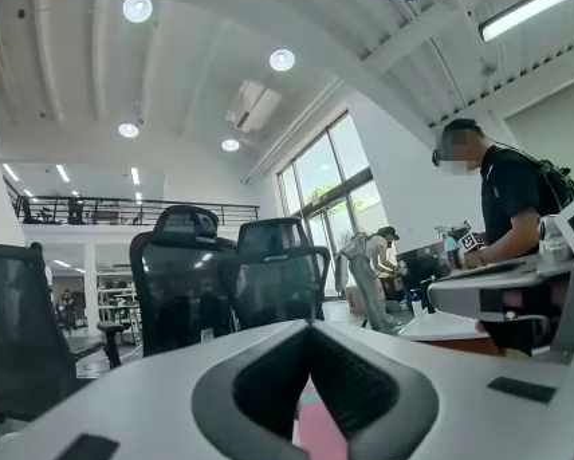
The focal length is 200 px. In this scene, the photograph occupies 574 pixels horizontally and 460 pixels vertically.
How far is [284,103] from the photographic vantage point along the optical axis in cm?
440.1

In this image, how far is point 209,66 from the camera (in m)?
3.408

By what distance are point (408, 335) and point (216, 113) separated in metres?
5.672

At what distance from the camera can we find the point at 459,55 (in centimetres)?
124.6

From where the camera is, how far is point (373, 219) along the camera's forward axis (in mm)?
3634

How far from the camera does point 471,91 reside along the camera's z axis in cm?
171.5

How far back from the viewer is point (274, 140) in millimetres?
4960

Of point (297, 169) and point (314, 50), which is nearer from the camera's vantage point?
point (314, 50)

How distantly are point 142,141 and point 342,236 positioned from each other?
5687 mm

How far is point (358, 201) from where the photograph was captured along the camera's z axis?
3882mm

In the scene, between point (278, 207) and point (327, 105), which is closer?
point (327, 105)

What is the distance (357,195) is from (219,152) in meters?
4.216

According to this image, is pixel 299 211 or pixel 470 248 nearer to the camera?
pixel 470 248

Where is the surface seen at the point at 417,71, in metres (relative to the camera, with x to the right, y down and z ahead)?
(1.357, -1.679, 1.536)

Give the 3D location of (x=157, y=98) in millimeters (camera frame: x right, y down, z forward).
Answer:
(-3170, -3088, 3931)

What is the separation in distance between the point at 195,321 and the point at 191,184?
5.203 metres

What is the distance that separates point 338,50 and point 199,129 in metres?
4.859

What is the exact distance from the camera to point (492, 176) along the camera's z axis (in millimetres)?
525

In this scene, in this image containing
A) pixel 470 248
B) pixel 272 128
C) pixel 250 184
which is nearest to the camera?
pixel 470 248

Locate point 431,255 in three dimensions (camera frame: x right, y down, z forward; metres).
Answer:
(1.727, 0.328, 2.100)

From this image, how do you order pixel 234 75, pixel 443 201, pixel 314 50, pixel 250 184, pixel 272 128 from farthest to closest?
pixel 250 184
pixel 272 128
pixel 234 75
pixel 443 201
pixel 314 50

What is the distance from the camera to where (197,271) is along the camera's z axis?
809mm

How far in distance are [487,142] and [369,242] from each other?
1.737 meters
